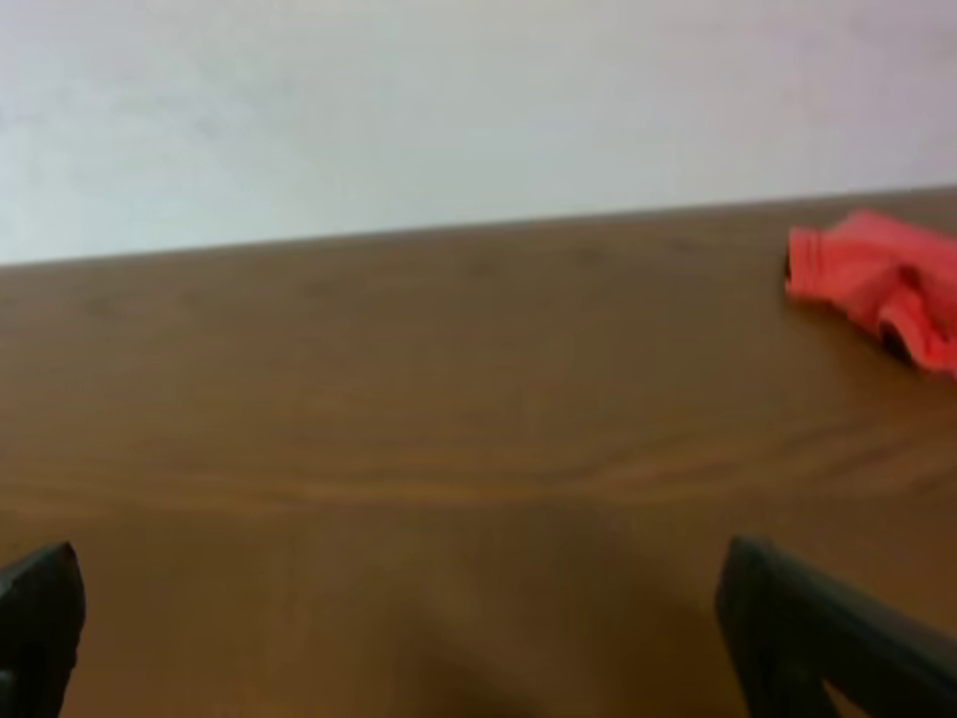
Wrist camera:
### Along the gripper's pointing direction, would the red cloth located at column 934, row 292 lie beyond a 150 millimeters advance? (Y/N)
Y

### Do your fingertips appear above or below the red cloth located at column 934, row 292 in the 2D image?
below

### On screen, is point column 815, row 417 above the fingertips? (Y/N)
Y

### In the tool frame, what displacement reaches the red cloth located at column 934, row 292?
0.310 meters to the right, 0.049 meters down and 0.283 meters forward

